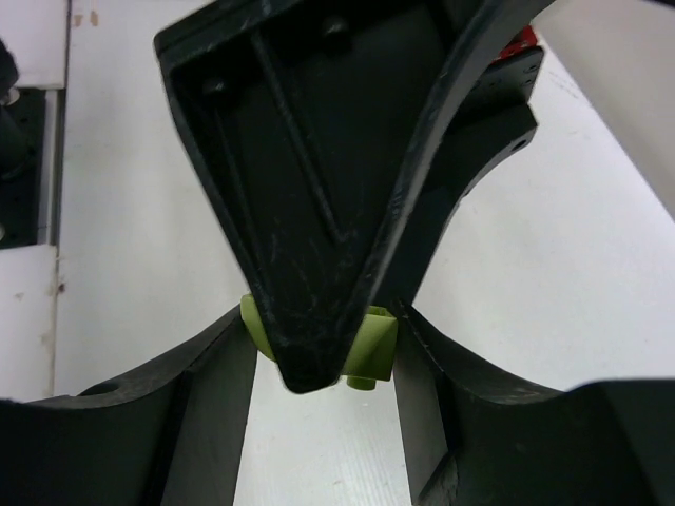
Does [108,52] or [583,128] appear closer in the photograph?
[108,52]

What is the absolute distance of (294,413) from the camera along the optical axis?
13.36 inches

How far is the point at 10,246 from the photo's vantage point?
36.2 centimetres

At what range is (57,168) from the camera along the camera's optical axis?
0.41m

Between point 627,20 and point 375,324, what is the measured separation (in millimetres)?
687

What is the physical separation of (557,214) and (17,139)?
1.871ft

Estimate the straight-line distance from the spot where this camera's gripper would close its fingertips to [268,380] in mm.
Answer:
223

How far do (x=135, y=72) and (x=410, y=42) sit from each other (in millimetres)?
504

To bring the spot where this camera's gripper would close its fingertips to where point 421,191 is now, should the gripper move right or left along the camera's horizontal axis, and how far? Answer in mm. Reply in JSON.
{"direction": "right", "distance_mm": 40}

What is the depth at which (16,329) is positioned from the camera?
33.3cm

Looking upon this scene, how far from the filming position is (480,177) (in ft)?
0.60

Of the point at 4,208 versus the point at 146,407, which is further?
the point at 4,208

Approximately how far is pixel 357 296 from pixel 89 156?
43.5 cm

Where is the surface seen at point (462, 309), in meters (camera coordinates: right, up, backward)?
(0.121, -0.053, -0.411)

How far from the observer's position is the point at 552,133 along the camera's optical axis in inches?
22.21

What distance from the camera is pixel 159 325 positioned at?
355mm

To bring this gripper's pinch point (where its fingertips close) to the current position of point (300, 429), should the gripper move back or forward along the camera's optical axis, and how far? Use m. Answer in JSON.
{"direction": "forward", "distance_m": 0.185}

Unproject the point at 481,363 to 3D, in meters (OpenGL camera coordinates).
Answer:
(0.030, -0.023, -0.089)

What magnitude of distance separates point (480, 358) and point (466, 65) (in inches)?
2.46

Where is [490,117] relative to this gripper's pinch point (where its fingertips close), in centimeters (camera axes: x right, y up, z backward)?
(6.9, 7.8, -2.6)

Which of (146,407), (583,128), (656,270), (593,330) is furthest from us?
(583,128)

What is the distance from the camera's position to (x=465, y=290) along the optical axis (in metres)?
0.42

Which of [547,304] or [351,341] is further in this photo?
[547,304]

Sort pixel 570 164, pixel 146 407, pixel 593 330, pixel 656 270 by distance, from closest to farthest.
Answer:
pixel 146 407
pixel 593 330
pixel 656 270
pixel 570 164

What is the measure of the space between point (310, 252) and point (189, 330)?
0.29 m

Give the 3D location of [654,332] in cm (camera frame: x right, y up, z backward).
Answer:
(33.4, -8.1, -43.6)

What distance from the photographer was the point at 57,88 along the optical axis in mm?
459
